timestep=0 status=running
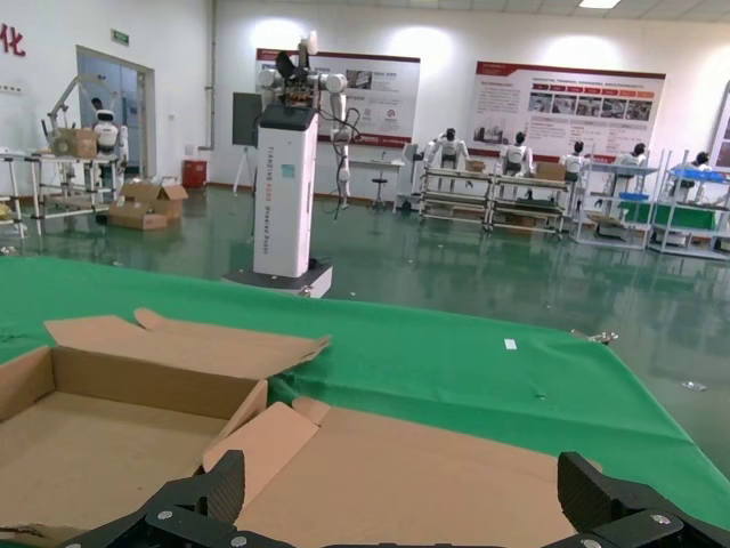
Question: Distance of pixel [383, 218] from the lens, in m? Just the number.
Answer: 6.11

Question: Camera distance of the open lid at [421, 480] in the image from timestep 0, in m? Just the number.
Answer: 0.39

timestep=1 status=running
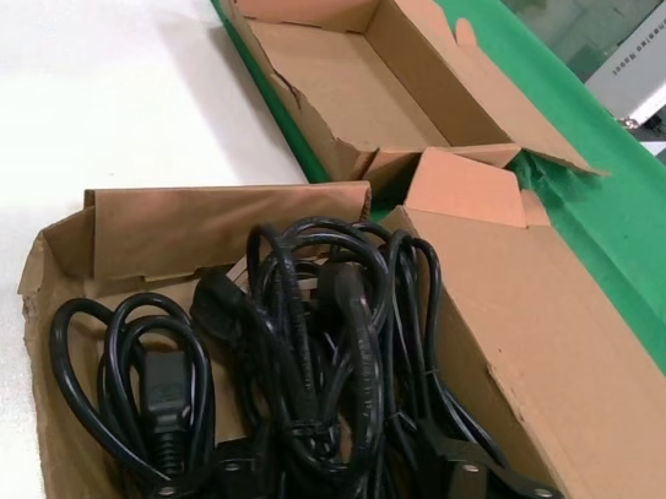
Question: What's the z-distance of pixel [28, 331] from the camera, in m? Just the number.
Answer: 0.19

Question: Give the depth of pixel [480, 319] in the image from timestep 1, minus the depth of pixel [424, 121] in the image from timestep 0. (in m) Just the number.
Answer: -6.20

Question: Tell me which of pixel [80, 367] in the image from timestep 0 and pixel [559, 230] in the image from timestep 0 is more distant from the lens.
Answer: pixel [559, 230] in the image from timestep 0

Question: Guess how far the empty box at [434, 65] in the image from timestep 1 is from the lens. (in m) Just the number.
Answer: 0.50

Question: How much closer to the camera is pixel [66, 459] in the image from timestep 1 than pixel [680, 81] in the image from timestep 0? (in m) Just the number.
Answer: 5.73

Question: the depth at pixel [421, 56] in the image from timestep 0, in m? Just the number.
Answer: 6.29

